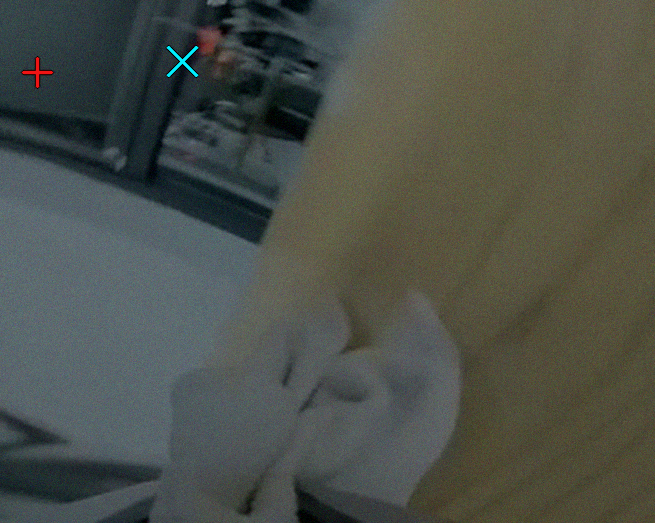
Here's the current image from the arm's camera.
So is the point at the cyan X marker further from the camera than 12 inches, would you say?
yep
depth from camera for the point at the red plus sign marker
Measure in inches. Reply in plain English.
Around 28.8 inches.
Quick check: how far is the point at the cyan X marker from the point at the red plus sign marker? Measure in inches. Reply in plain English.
22.1 inches or so.
